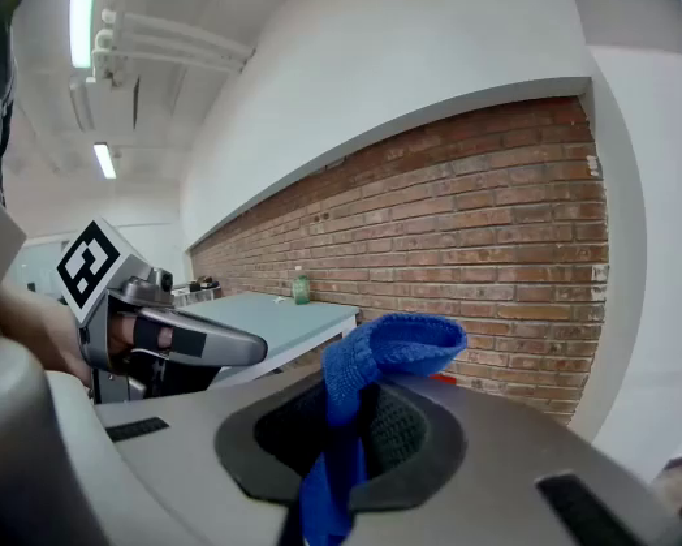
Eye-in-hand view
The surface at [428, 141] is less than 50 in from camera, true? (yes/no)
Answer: Yes
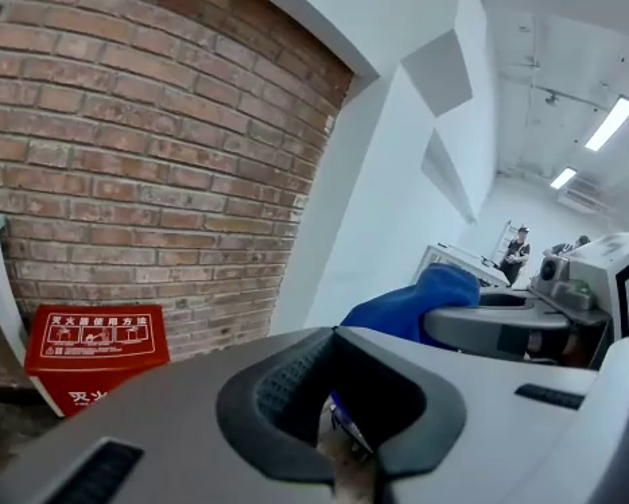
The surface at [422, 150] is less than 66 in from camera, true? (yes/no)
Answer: Yes
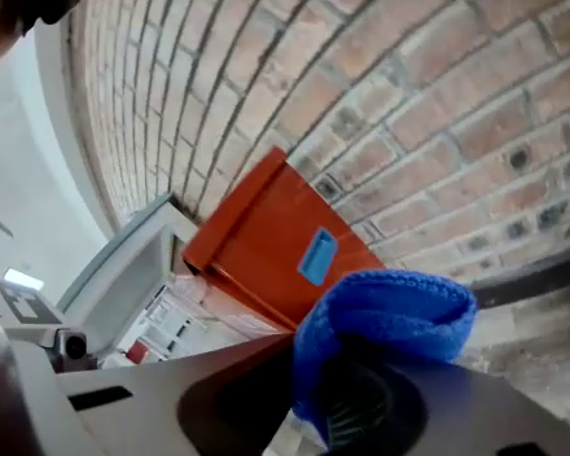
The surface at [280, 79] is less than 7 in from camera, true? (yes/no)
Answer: No
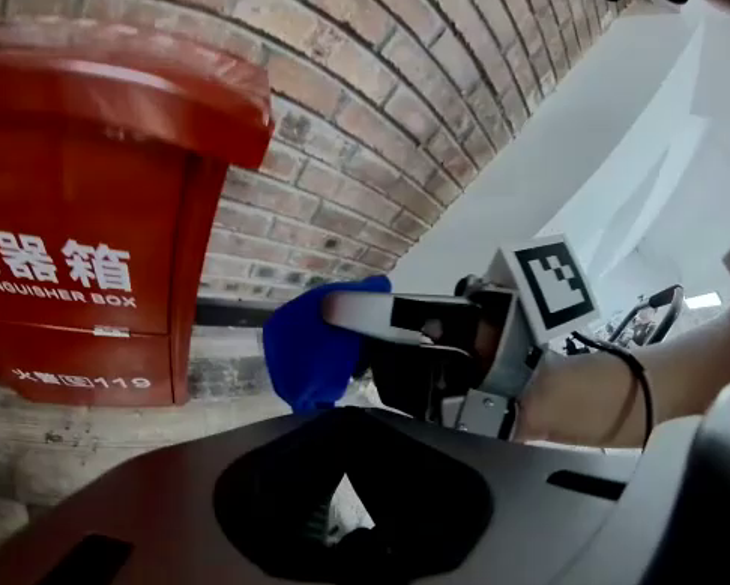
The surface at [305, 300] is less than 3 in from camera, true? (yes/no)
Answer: No
